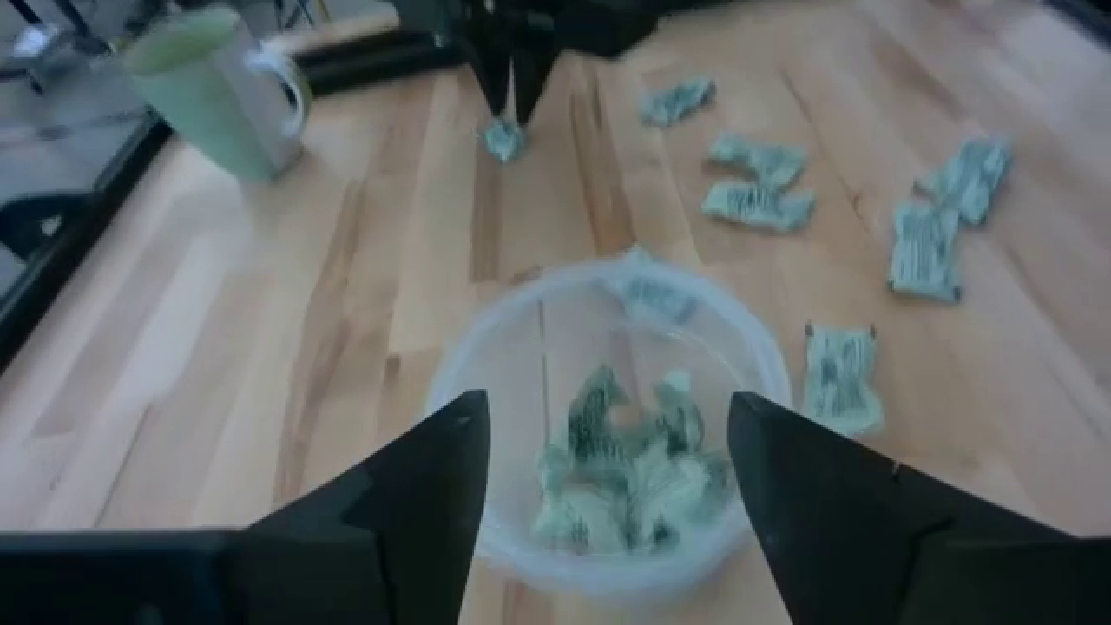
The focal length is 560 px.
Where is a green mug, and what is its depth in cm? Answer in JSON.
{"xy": [202, 70], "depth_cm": 37.1}
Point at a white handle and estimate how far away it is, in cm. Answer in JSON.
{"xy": [268, 61], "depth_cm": 40.0}
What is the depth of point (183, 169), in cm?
48.8
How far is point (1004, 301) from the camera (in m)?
0.249
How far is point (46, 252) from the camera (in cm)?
41.7
